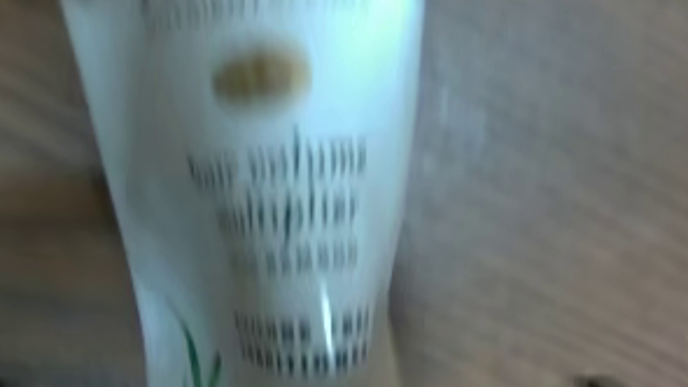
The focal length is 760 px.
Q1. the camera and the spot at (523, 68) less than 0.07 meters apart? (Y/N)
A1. N

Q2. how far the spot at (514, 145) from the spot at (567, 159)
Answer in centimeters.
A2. Around 1 centimeter.

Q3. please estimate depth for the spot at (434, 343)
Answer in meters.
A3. Close to 0.15 meters.

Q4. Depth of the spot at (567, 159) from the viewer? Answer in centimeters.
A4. Around 15 centimeters.

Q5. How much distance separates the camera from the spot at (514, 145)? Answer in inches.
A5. About 6 inches.

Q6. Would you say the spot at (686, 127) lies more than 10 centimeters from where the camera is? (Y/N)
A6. Y

